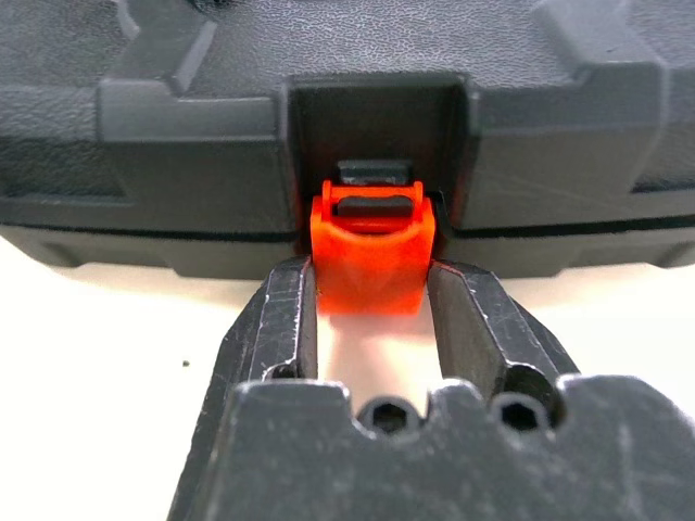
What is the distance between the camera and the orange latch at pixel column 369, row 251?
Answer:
approximately 93 millimeters
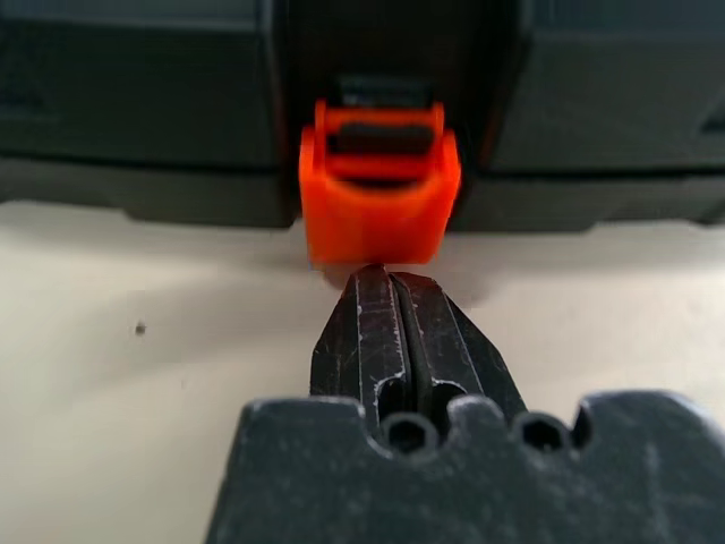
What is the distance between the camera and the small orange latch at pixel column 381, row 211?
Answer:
approximately 74 millimeters
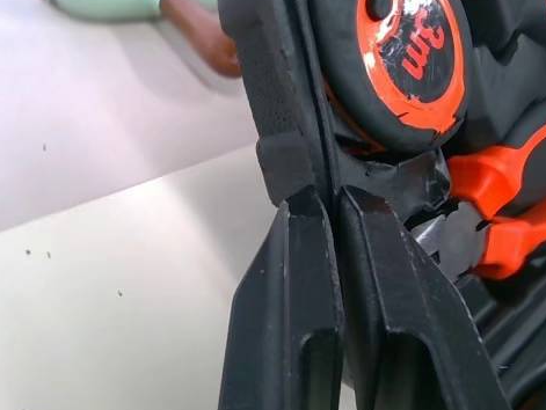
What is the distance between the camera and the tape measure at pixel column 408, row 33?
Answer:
approximately 110 millimeters
